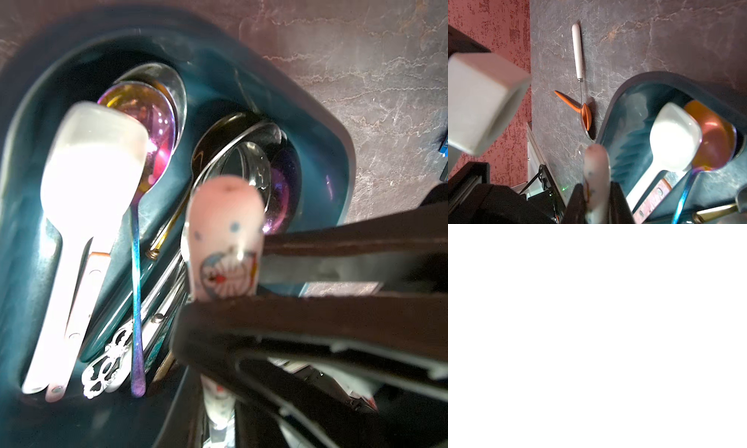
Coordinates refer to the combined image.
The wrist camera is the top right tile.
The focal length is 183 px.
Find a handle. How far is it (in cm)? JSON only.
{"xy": [596, 165], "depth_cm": 8.4}
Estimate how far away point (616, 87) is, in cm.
23.4
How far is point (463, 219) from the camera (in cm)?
8.6
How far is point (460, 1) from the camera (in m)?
0.48
